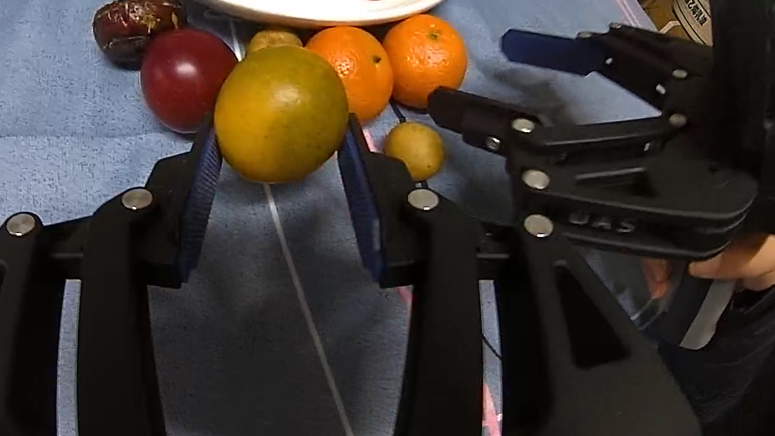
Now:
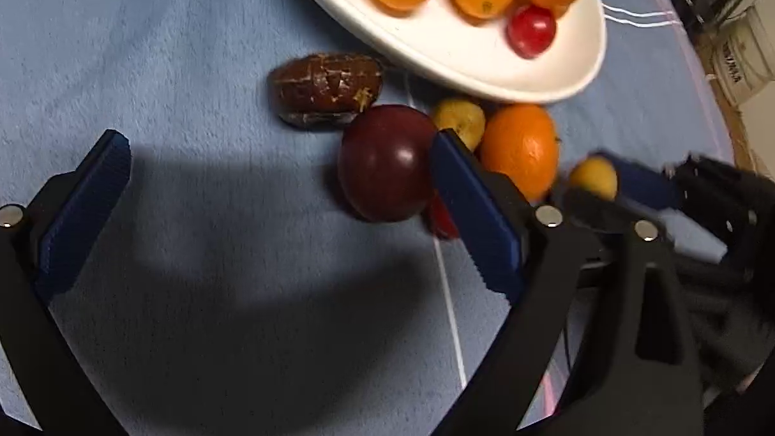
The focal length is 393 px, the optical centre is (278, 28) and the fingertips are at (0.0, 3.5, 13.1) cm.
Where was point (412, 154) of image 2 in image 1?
[194, 67]
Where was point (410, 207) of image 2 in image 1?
[203, 115]
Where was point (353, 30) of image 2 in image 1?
out of view
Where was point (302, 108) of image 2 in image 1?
[108, 38]
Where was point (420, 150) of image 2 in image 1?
[205, 65]
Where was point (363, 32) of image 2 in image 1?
out of view
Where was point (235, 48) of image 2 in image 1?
[83, 14]
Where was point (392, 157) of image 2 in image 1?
[175, 69]
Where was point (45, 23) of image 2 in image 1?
out of view
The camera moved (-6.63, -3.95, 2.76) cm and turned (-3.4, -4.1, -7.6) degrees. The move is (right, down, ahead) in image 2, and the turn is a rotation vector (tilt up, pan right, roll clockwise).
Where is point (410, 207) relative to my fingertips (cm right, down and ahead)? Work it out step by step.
Same point in image 1: (203, 115)
Lens distortion: too large to triangulate
Depth ~ 11.6 cm
Right of the camera ~ 4.4 cm
Down from the camera ~ 5.9 cm
Offset = (right, down, depth) - fingertips = (4.4, 5.9, 11.6) - (0.0, 3.5, 13.1) = (4.4, 2.4, -1.5) cm
Between the fingers? no
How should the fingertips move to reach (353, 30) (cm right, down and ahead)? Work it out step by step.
Same point in image 1: out of view, so can't triangulate
Depth ~ 14.9 cm
Right of the camera = (x - centre x) * depth / focal length = (353 - 278) * 14.9 / 393 = 2.8 cm
Down from the camera = (y - centre y) * depth / focal length = (30 - 28) * 14.9 / 393 = 0.1 cm
Offset = (right, down, depth) - fingertips = (2.8, 0.1, 14.9) - (0.0, 3.5, 13.1) = (2.8, -3.4, 1.8) cm
Between the fingers? no
